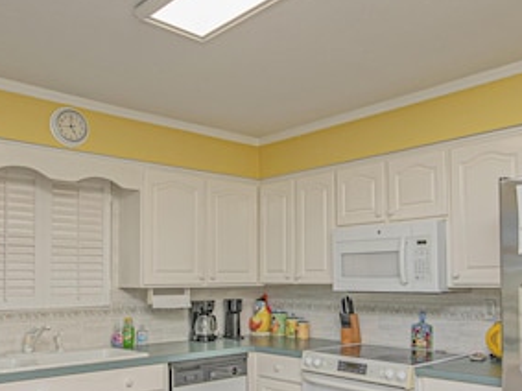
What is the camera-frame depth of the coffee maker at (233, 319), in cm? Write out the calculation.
Opposite edges: (233, 298), (232, 339)
True size across the view ~ 31.5 cm
Size in pixels = sqrt((233 - 232)**2 + (339 - 298)**2) = 41 px
Focal length ~ 550 px
Depth = focal length * true size / size in pixels = 550 * 31.5 / 41 = 422.6 cm
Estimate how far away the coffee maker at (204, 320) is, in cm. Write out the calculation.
Opposite edges: (204, 300), (204, 342)
True size across the view ~ 31.4 cm
Size in pixels = 342 - 300 = 42 px
Depth = focal length * true size / size in pixels = 550 * 31.4 / 42 = 411.2 cm
